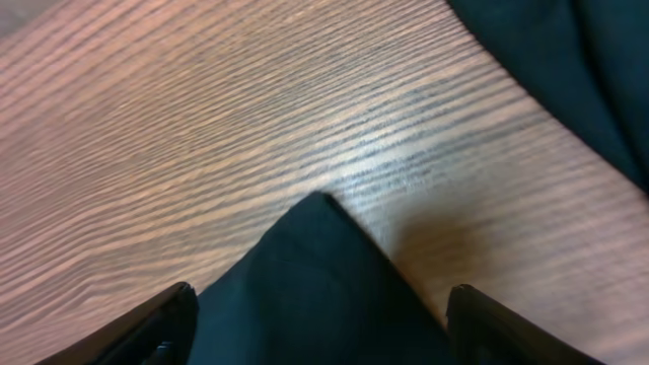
### Self-check: in my camera frame, up or down to aim at the dark cloth at [569, 45]?
Up

### Along the approach vector, what's the offset from the TCP to the dark cloth at [569, 45]? [centimetres] Round it. Write numbers in words.
Five centimetres

### The dark cloth at [569, 45], left of the hand or right of it?
Right

